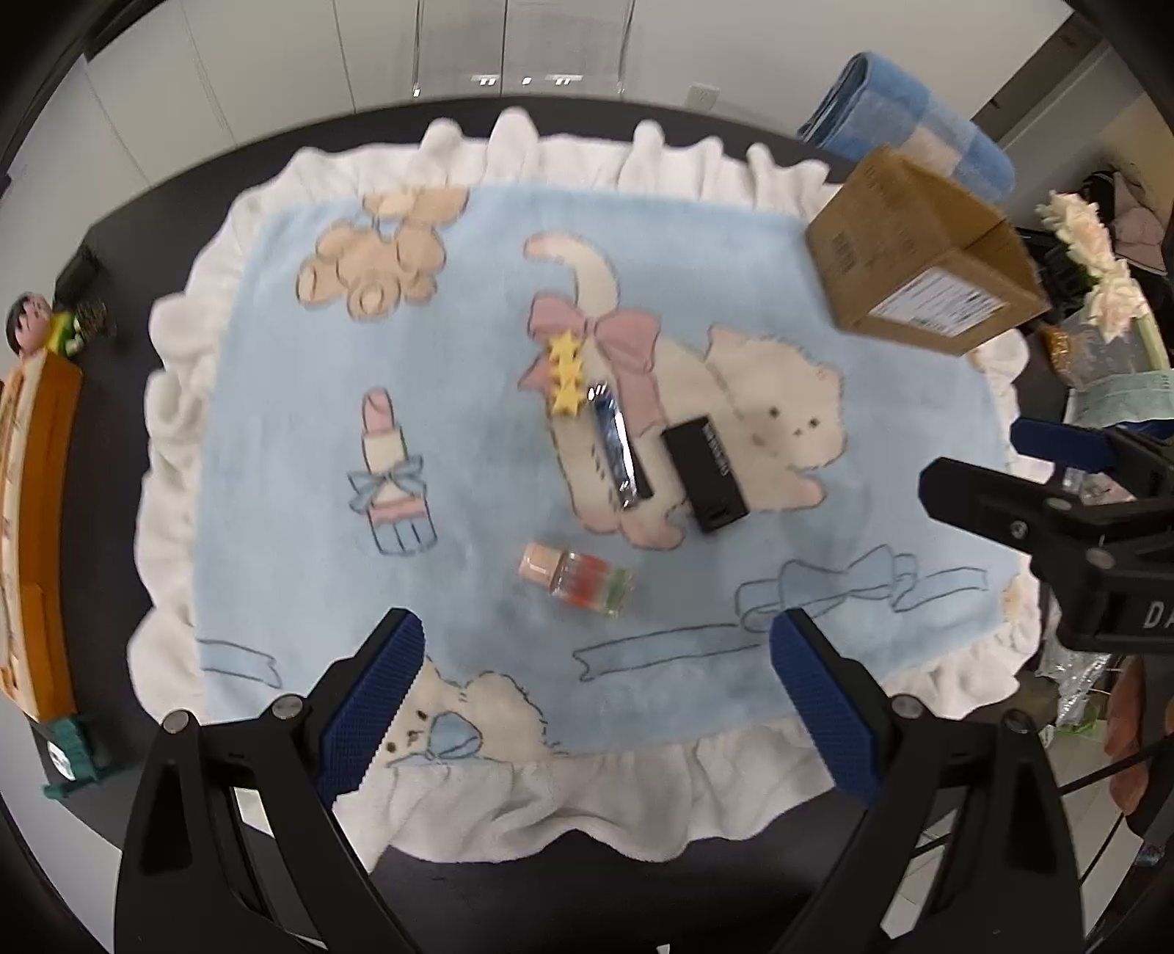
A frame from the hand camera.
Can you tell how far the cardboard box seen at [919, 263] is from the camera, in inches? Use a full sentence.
The cardboard box seen at [919, 263] has a depth from the camera of 7.7 inches.
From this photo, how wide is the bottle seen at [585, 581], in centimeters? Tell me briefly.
For the bottle seen at [585, 581], the width is 2.5 centimeters.
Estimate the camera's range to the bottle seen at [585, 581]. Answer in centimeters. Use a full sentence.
In this image, the depth of the bottle seen at [585, 581] is roughly 22.0 centimeters.
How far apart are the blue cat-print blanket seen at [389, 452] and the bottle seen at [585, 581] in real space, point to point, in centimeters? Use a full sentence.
Measured in 3D, the distance from the blue cat-print blanket seen at [389, 452] to the bottle seen at [585, 581] is 12.2 centimeters.
